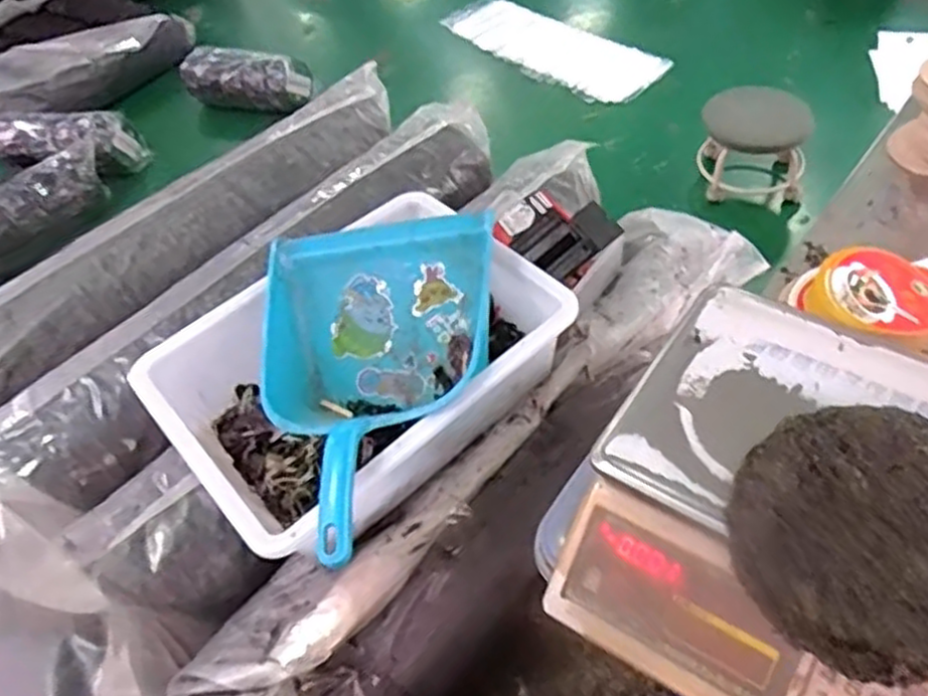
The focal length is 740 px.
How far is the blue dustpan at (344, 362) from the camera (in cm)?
68.4
